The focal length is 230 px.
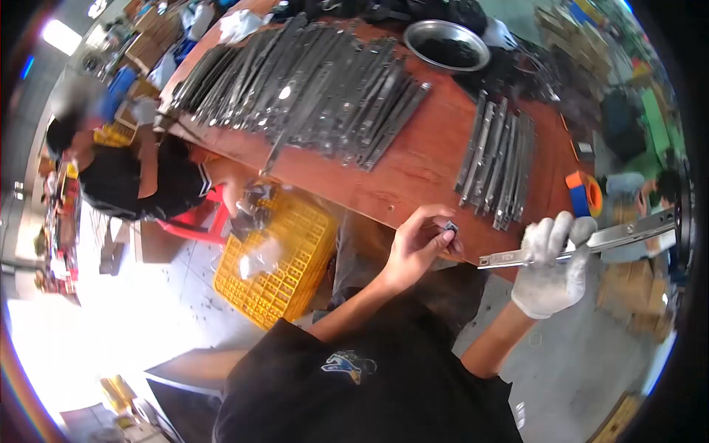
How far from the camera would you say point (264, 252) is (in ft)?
2.85

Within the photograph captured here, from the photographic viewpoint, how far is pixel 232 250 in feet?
3.04

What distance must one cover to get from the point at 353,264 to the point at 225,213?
0.86 meters

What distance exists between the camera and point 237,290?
92.5 cm

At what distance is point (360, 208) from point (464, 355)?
0.37 metres

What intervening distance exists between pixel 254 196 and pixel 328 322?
2.282 feet

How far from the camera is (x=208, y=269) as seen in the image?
1.29 meters

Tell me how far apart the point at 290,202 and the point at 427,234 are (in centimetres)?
71.3

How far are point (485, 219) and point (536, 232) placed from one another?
279mm

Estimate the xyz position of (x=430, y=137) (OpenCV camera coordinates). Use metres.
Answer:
(0.195, -0.183, 0.480)

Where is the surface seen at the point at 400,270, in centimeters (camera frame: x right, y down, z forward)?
(7.3, 7.2, 29.5)

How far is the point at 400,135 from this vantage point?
0.49m

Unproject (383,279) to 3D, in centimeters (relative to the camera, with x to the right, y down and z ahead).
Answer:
(5.3, 9.2, 32.1)

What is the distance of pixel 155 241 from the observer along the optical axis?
2.13 m

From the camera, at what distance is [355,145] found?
1.594 feet

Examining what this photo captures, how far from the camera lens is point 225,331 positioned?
1263mm

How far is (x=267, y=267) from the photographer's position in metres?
0.88
